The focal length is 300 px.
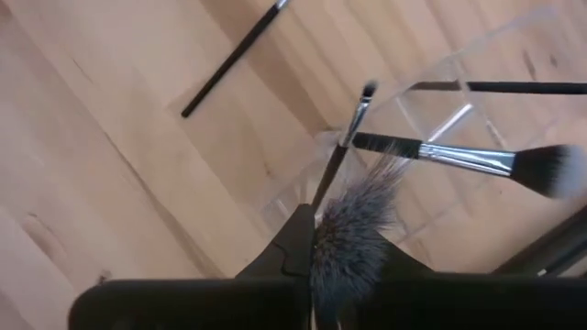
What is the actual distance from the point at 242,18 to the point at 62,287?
0.243 metres

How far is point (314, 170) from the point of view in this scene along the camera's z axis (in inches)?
9.11

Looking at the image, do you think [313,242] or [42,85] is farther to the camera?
[42,85]

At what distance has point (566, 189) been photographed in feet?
0.453

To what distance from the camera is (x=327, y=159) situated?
0.231 m

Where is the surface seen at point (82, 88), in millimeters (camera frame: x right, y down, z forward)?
(-148, -56, 209)

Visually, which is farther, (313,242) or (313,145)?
(313,145)

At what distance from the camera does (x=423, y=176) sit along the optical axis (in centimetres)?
24.0

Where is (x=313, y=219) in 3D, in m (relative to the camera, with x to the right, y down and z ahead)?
(0.007, 0.016, 0.091)

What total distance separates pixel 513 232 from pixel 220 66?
277 millimetres

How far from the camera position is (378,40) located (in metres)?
0.224

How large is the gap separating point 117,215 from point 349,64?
209 millimetres

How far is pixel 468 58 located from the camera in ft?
0.762

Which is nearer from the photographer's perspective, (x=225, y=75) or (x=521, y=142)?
(x=225, y=75)

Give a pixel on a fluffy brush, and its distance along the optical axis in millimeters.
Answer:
[353, 233], 80 millimeters

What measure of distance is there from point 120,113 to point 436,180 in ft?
0.813

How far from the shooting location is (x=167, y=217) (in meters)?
0.226

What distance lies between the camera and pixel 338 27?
22.1 centimetres
